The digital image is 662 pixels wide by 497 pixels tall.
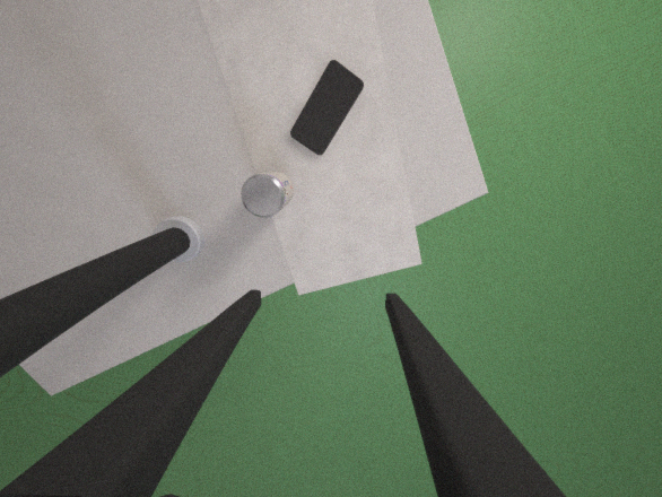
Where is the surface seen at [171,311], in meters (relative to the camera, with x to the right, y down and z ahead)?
(-0.347, 0.138, 0.629)

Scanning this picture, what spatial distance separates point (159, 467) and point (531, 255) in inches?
65.05

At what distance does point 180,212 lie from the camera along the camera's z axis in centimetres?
56.6

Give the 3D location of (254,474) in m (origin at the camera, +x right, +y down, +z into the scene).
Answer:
(-0.477, 1.438, 1.792)

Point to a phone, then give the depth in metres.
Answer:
(327, 107), 0.501 metres

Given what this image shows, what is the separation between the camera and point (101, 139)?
0.529 metres

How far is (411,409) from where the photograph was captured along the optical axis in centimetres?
163.7

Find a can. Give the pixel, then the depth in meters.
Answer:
[267,193], 0.432 meters

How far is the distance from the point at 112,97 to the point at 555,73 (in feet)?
4.955

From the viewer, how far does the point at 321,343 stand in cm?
151.0

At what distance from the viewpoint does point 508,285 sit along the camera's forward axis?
140.4cm

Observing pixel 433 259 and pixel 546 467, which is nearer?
pixel 433 259

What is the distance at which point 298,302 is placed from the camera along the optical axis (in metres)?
1.439

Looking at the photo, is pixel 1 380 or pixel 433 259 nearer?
pixel 433 259

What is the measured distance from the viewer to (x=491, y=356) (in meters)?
1.528

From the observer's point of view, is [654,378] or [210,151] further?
[654,378]

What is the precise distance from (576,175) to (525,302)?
64.5 cm

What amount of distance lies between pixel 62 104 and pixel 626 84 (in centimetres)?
186.0

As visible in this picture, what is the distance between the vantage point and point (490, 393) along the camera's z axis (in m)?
1.602
